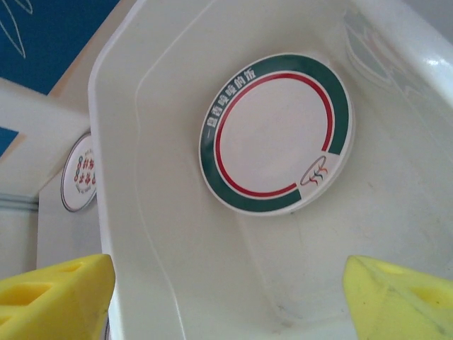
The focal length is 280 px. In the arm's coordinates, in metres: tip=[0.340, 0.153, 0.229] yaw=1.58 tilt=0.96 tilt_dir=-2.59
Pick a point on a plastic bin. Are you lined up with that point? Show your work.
Plastic bin: pixel (207, 270)
Where the gripper would land if lowered straight down: (365, 263)
Error right in the picture ≈ -0.119 m
Error up in the picture ≈ -0.007 m
Picture right, in the arm's axes = (cos(yaw), sin(yaw)) = (cos(1.58), sin(1.58)) = (-0.009, 1.000)
Picture up, in the arm's axes = (-sin(yaw), cos(yaw)) = (-1.000, -0.009)
Move = error right × picture right + error up × picture up = -0.119 × (-0.009, 1.000) + (-0.007) × (-1.000, -0.009) = (0.008, -0.119) m
New position = tip + move = (0.340, 0.153) + (0.008, -0.119) = (0.348, 0.034) m
Distance to move = √(0.008² + (-0.119)²) = 0.119 m
Lined up (within 0.02 m)? 0.119 ≥ 0.02, so no
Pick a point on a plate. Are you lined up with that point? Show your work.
Plate: pixel (277, 134)
Where the gripper would land if lowered straight down: (365, 263)
Error right in the picture ≈ -0.065 m
Error up in the picture ≈ 0.135 m
Picture right, in the arm's axes = (cos(yaw), sin(yaw)) = (cos(1.58), sin(1.58)) = (-0.009, 1.000)
Picture up, in the arm's axes = (-sin(yaw), cos(yaw)) = (-1.000, -0.009)
Move = error right × picture right + error up × picture up = -0.065 × (-0.009, 1.000) + 0.135 × (-1.000, -0.009) = (-0.134, -0.066) m
New position = tip + move = (0.340, 0.153) + (-0.134, -0.066) = (0.206, 0.087) m
Distance to move = √((-0.134)² + (-0.066)²) = 0.149 m
Lined up (within 0.02 m)? 0.149 ≥ 0.02, so no
